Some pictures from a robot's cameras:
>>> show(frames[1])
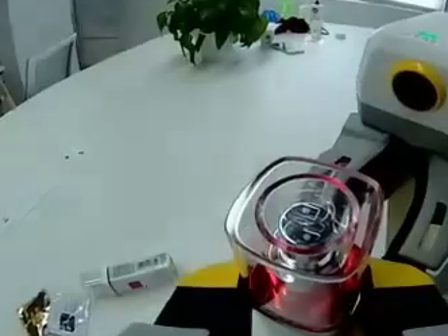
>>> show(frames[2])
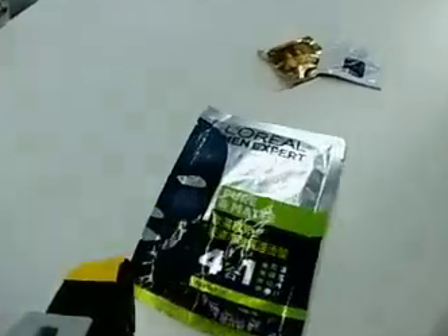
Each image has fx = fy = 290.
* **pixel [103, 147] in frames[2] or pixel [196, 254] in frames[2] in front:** pixel [196, 254] in frames[2]
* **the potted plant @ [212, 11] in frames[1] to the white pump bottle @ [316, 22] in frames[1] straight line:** 81 centimeters
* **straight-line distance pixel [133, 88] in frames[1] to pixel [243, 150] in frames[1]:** 50 centimeters
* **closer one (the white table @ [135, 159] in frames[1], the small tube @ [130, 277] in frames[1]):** the small tube
